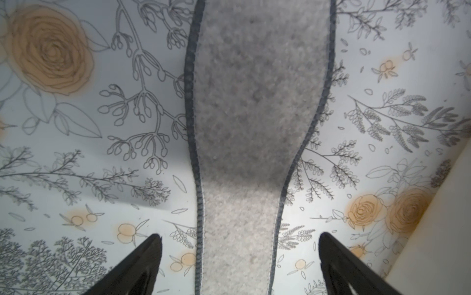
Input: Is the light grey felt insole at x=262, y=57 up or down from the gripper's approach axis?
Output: In the gripper frame, pointing straight at the light grey felt insole at x=262, y=57 requires the gripper to move up.
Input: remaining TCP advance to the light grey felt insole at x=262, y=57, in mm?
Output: Moving straight along its axis, the tool tip reaches the level of the light grey felt insole at x=262, y=57 after 44 millimeters.
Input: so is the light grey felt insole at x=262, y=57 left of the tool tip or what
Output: no
